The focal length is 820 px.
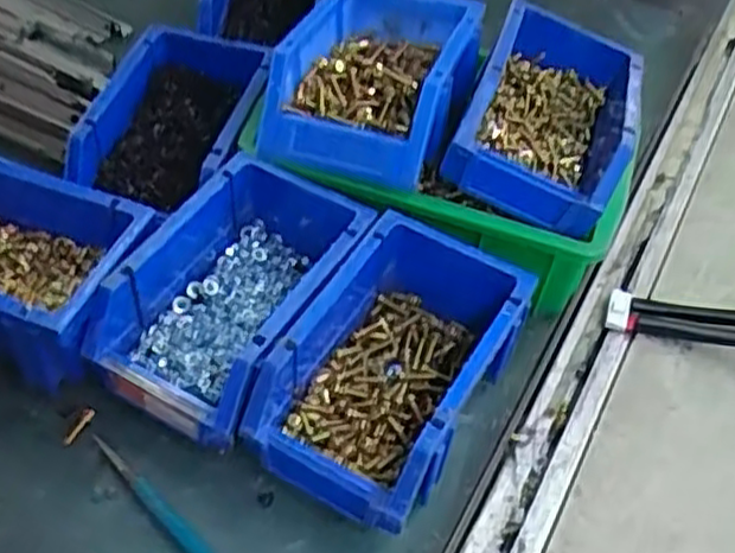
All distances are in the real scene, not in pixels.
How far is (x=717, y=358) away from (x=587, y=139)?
0.17 metres

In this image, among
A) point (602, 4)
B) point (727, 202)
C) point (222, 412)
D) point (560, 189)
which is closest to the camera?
point (222, 412)

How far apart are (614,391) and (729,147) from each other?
0.30 m

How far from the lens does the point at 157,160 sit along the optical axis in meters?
0.57

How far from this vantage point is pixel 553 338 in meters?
0.54

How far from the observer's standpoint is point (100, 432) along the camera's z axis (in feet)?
1.52

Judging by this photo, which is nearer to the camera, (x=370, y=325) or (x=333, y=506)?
(x=333, y=506)

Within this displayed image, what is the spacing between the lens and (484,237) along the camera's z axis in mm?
505

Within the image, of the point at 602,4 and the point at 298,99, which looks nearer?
the point at 298,99

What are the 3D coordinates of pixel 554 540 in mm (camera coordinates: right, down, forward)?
(105, 149, 458)

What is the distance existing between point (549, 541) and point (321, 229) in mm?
233

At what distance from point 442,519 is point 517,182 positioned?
20.0 centimetres

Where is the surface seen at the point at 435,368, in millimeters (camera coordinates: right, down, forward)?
(41, 56, 500)

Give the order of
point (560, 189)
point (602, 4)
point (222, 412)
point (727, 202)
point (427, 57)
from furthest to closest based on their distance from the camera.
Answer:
1. point (602, 4)
2. point (727, 202)
3. point (427, 57)
4. point (560, 189)
5. point (222, 412)

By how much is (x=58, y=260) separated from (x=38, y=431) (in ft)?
0.34

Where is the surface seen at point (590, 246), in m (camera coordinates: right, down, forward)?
(0.133, -0.018, 0.494)

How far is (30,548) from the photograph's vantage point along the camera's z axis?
419mm

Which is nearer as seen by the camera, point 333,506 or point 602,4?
point 333,506

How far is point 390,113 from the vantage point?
1.737ft

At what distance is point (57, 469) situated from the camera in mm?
455

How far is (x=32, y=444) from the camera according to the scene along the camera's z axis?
18.35 inches

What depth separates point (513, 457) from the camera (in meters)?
0.49

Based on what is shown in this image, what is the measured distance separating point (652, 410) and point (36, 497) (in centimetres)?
37.4
